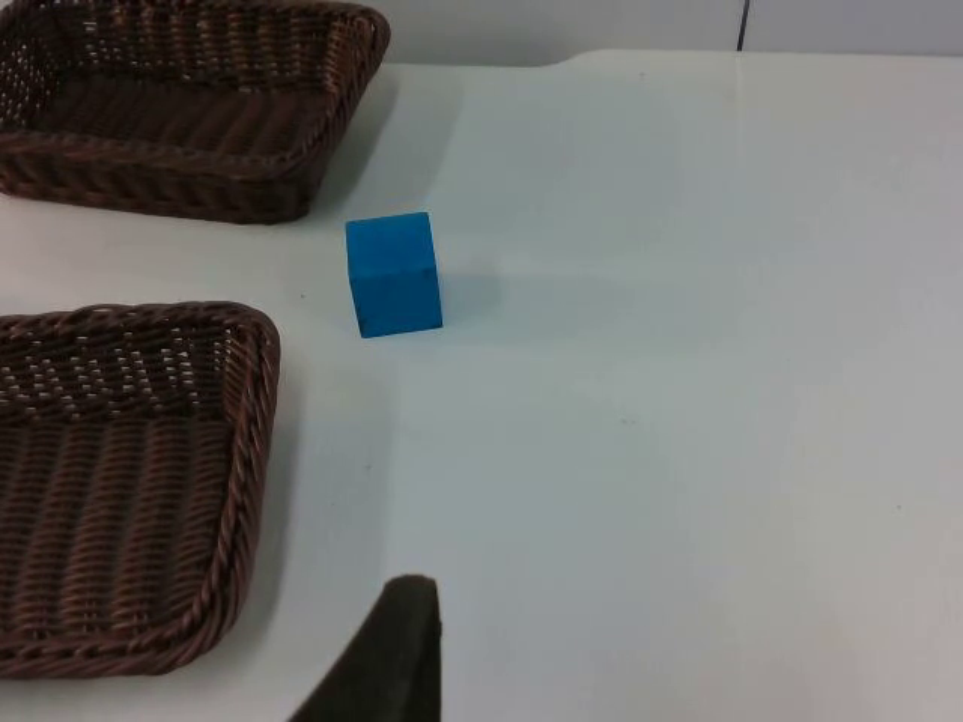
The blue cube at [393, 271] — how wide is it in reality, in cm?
4.8 cm
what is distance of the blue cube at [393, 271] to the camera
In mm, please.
501 mm
